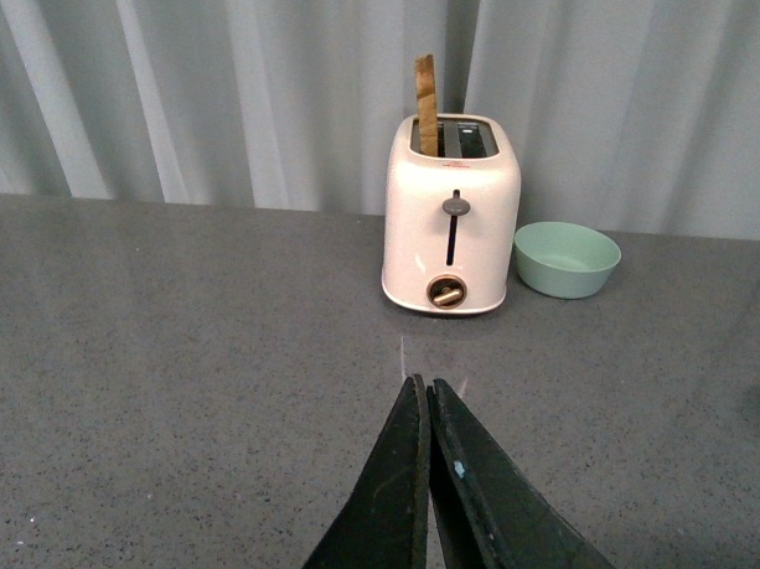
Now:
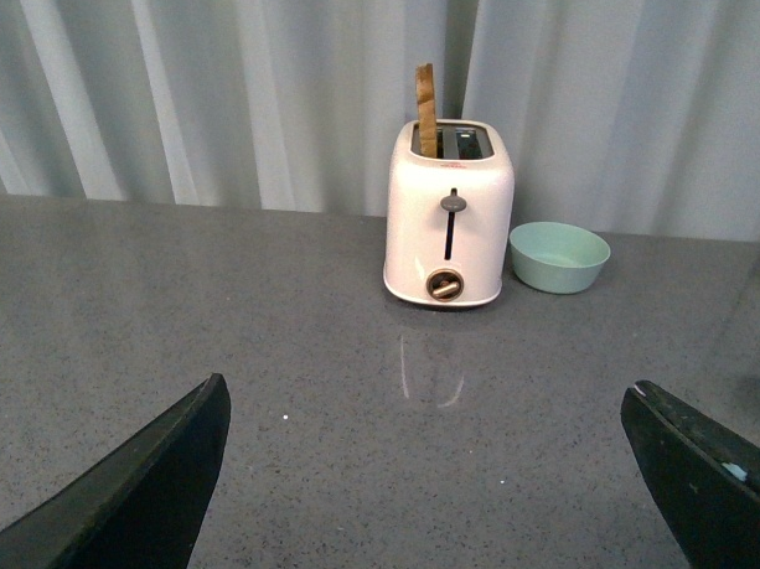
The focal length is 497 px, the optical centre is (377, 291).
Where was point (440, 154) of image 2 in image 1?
[441, 151]
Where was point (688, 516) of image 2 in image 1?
on the gripper
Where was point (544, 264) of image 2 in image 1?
[551, 268]
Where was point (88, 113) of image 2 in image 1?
[71, 108]
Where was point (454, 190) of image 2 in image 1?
[456, 192]
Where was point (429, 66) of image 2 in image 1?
[430, 57]
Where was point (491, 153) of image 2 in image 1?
[495, 150]
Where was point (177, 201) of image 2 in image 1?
[167, 199]
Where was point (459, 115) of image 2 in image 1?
[461, 110]
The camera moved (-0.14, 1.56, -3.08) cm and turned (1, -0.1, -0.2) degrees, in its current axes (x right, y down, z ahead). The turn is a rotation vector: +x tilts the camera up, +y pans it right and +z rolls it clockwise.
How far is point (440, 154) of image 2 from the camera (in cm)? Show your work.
Same point in image 1: (441, 151)
Lens distortion: small
Corrected for the turn = (441, 151) rotated by (-1, 0.1, 0.2) degrees = (442, 161)
Parallax in y = 161 - 154 = 7 px, too small to triangulate
Estimated depth ≈ 56.5 cm
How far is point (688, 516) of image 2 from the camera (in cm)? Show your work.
Same point in image 1: it moves with the camera, so can't triangulate
Estimated depth ≈ 8.2 cm
